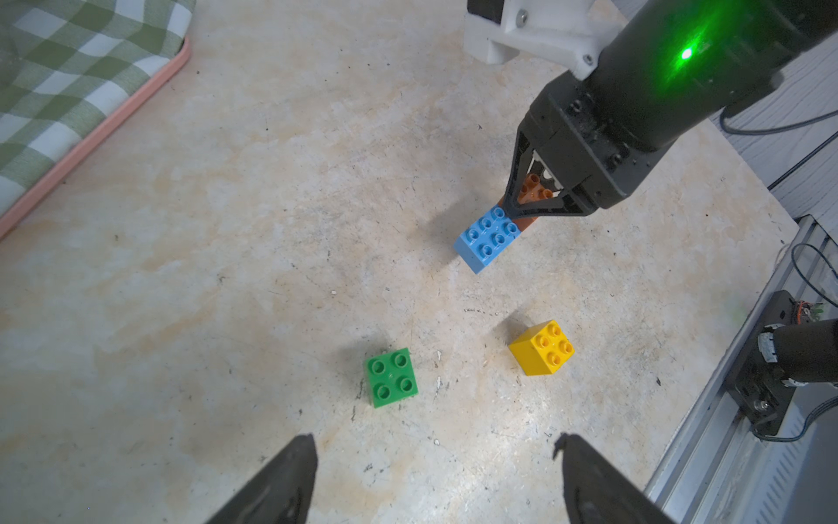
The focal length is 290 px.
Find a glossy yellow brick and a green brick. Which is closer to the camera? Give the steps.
Glossy yellow brick: at (542, 350), depth ~ 24.1 cm
Green brick: at (391, 377), depth ~ 20.2 cm
Comparison: 20.2 < 24.1
Closer: green brick
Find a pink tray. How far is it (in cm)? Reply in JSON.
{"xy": [97, 133], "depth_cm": 22.0}
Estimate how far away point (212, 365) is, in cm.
20.8
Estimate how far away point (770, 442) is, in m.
0.322
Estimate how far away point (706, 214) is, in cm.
42.3
